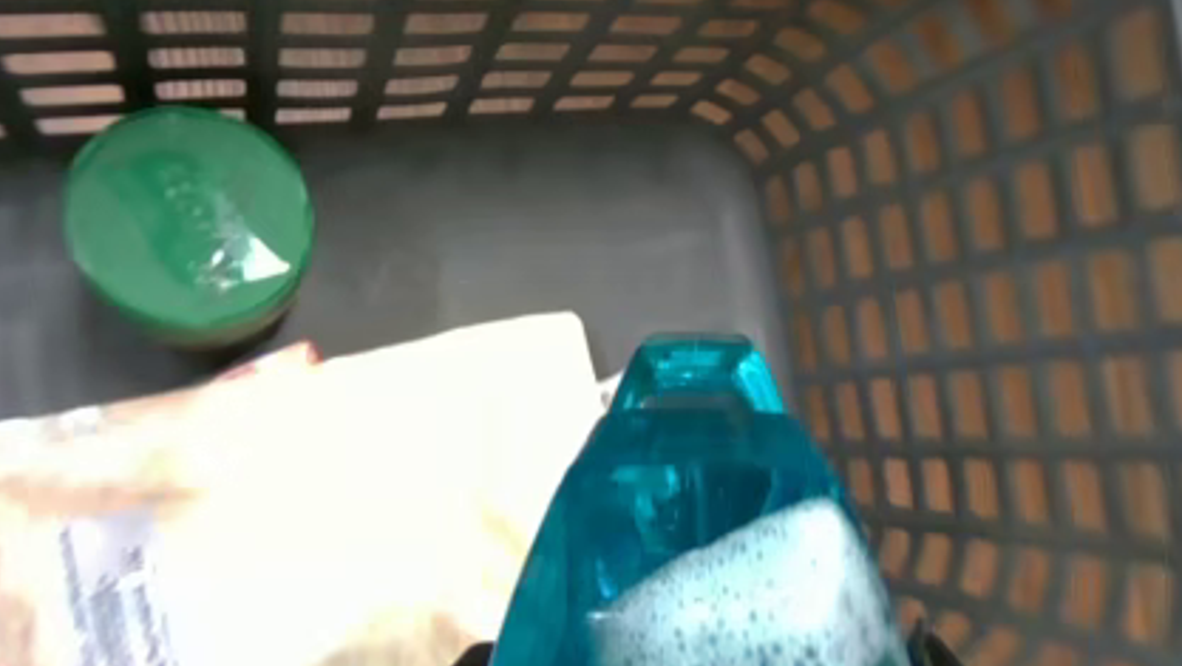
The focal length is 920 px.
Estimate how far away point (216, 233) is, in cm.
26.6
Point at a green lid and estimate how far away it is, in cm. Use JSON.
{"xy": [188, 208], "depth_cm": 26.4}
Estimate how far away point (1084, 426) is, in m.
0.31
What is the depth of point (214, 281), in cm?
26.5
